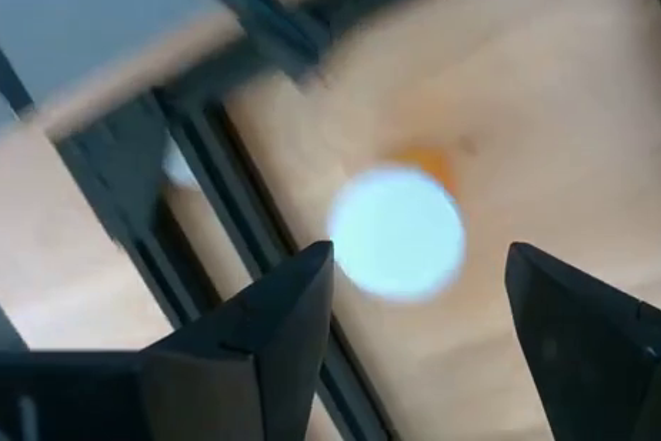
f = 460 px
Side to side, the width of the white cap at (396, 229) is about 4.5 centimetres.
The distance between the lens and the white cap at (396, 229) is 15.3 centimetres.
